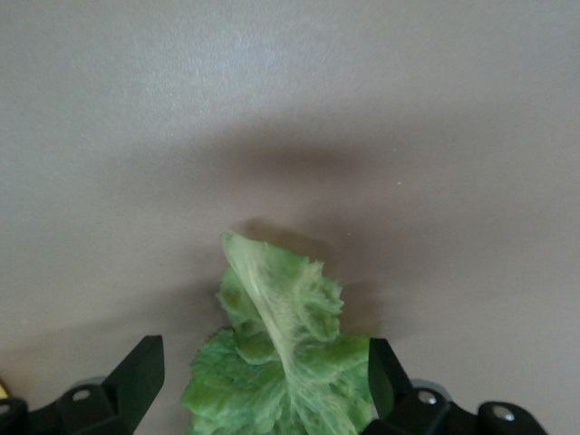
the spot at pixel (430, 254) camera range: 19 cm.
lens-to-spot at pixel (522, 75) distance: 16 cm.
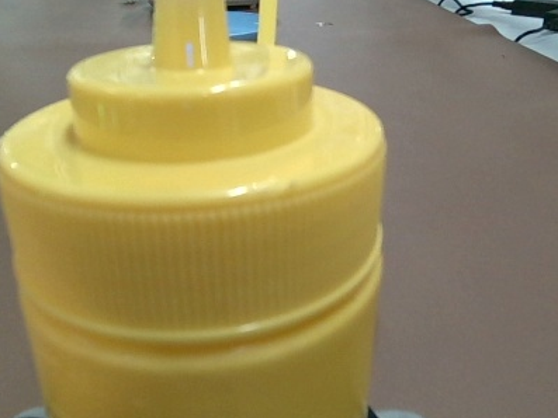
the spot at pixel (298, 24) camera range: 100 cm.
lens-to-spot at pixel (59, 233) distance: 7 cm.
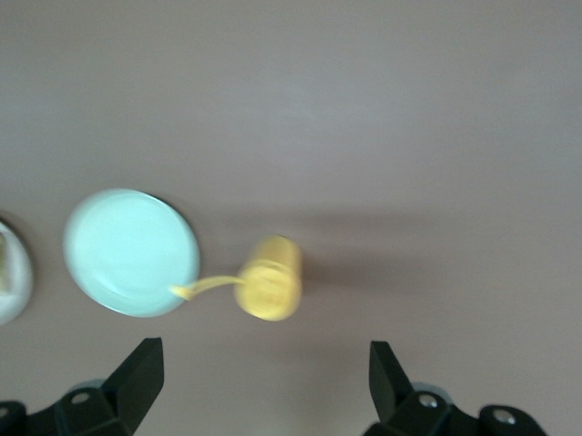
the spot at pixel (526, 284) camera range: 54 cm.
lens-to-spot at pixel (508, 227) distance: 53 cm.
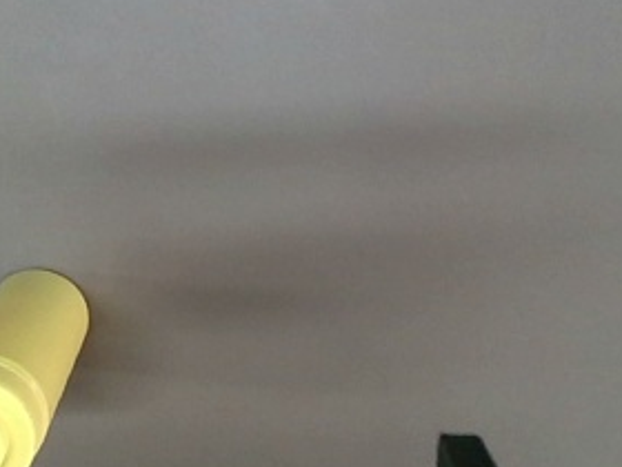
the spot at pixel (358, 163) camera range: 53 cm.
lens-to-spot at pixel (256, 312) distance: 55 cm.
